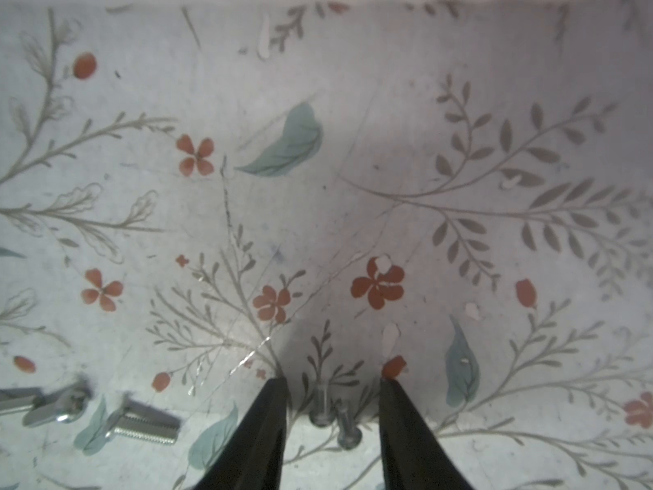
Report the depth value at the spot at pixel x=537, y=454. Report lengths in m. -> around 0.103 meters
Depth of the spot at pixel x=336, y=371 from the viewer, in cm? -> around 9.9 centimeters
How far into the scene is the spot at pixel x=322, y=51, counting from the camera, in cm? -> around 7.9 centimeters
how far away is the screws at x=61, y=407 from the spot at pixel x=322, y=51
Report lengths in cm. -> around 14.0 centimeters
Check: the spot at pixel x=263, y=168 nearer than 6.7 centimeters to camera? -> no
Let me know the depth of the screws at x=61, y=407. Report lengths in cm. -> around 9.8 centimeters
